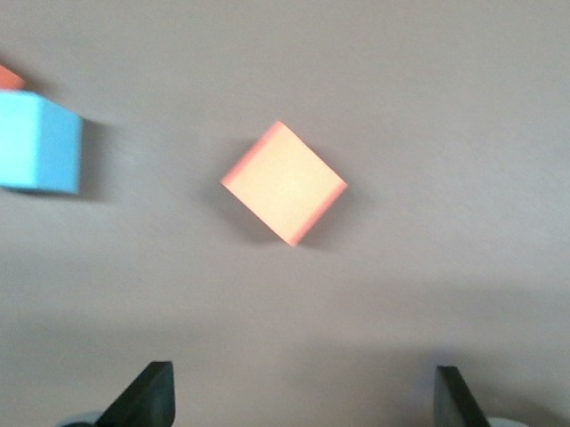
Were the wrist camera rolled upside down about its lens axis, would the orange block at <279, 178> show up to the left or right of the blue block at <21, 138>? Left.
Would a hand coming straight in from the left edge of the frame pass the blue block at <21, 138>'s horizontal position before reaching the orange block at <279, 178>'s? Yes.
